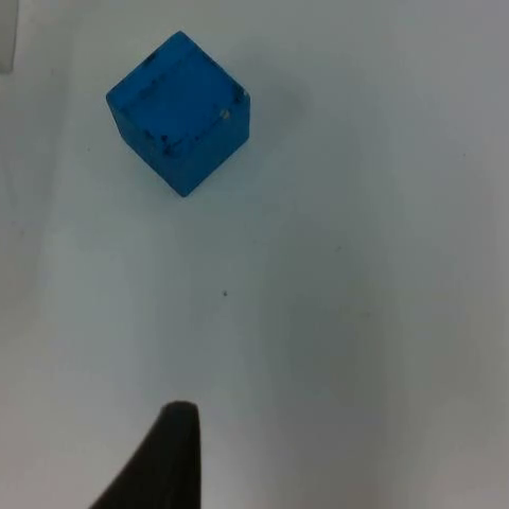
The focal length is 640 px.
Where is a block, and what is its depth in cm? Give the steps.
Position in the image: (178, 111)
Edge pixels: (138, 65), (225, 159)
Size in pixels = √((225 − 138)² + (159 − 65)²) = 128 px
Physical size ≈ 6.5 cm
Depth = focal length × physical size ÷ size in pixels = 640 × 6.5 ÷ 128 = 32.5 cm
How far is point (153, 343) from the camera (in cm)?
32.8
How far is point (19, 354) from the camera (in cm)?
32.9
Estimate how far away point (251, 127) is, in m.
0.355
